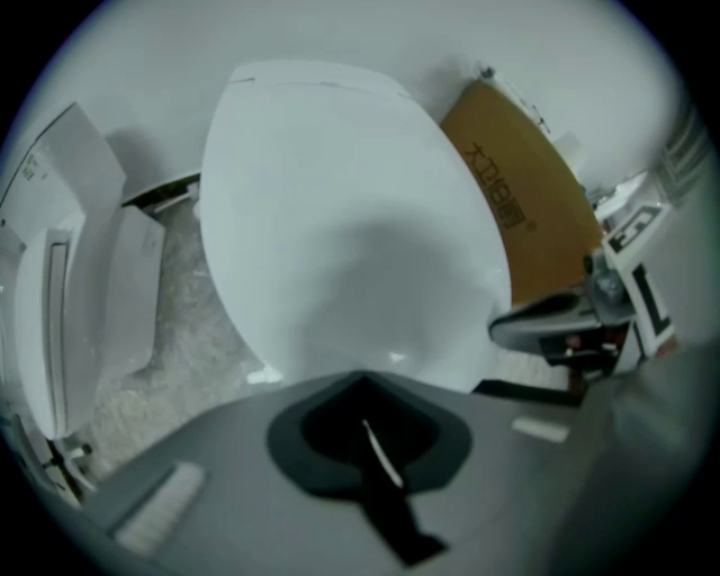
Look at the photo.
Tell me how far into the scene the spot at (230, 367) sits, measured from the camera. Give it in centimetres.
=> 44 centimetres
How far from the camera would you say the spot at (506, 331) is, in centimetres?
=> 13 centimetres
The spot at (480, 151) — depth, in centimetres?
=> 42 centimetres
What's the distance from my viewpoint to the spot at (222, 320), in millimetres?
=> 472 millimetres
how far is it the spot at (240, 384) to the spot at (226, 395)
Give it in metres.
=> 0.07 metres
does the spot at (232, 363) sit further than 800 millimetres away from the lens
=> no
